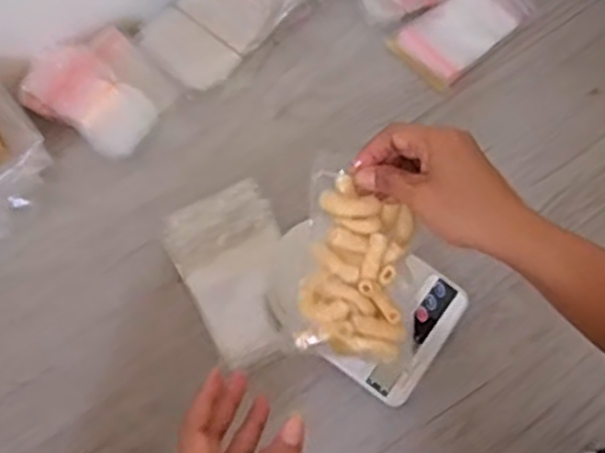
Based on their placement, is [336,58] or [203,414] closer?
[203,414]

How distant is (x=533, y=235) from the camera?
46.6 cm

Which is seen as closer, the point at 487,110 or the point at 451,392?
the point at 451,392

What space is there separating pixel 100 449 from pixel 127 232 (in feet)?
0.702

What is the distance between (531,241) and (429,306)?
25.5cm

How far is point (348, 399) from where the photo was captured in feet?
2.320

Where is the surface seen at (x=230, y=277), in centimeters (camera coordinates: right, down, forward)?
(-7.1, 5.0, 74.9)

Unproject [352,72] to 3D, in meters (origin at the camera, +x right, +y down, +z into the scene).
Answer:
(0.059, -0.177, 0.828)

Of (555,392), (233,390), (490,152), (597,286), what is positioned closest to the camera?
(597,286)

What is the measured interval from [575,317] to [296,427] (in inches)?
7.61

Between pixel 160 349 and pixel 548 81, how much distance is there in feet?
1.626

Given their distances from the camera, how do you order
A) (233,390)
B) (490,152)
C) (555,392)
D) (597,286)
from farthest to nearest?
(490,152), (555,392), (233,390), (597,286)

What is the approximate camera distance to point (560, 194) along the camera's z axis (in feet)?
2.470

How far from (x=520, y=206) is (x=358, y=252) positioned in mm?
117

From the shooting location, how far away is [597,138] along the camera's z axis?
749 millimetres

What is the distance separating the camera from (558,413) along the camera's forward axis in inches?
26.44

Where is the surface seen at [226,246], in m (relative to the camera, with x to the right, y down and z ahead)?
(-0.076, 0.019, 0.756)

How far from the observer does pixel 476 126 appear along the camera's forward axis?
78.4cm

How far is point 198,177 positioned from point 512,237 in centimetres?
43.0

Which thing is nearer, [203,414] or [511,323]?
[203,414]

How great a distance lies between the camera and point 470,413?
689 mm

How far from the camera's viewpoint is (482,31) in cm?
80.9

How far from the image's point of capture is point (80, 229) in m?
0.793
